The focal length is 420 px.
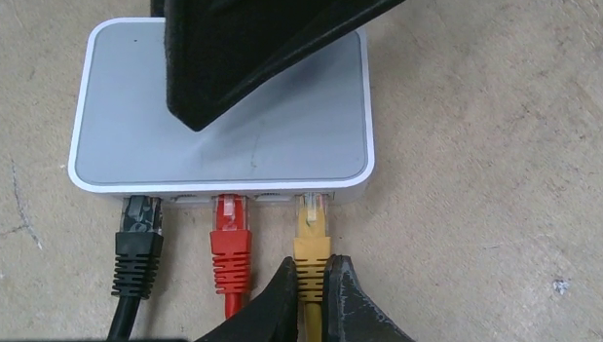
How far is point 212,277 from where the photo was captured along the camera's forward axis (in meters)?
0.15

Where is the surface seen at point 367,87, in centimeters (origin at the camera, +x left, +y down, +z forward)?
(-2.4, -3.0, 15.3)

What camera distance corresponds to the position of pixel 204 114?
0.13 m

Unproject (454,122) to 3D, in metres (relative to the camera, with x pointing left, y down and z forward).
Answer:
(-0.065, -0.020, 0.172)

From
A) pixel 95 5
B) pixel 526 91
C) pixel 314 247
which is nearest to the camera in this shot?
pixel 314 247

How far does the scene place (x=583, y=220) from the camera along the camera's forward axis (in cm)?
15.6

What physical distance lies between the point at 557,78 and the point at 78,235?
20.8cm

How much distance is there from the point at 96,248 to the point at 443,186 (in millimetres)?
133

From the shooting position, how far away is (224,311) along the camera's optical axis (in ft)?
0.49

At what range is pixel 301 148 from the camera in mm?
146

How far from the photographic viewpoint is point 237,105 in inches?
5.98

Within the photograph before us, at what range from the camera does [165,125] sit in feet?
0.49

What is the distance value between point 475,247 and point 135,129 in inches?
5.16

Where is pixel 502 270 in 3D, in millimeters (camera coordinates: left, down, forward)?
(-76, 38, 150)

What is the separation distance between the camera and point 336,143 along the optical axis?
146 millimetres

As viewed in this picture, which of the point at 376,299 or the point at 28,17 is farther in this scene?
the point at 28,17

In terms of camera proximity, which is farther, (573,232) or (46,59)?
(46,59)

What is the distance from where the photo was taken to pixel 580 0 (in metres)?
0.19

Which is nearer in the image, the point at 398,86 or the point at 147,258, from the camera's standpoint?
the point at 147,258

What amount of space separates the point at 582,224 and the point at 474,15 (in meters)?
0.10

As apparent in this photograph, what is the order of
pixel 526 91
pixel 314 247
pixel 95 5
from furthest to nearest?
pixel 95 5 → pixel 526 91 → pixel 314 247

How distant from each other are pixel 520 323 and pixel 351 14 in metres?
0.12

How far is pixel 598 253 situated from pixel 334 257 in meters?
0.11
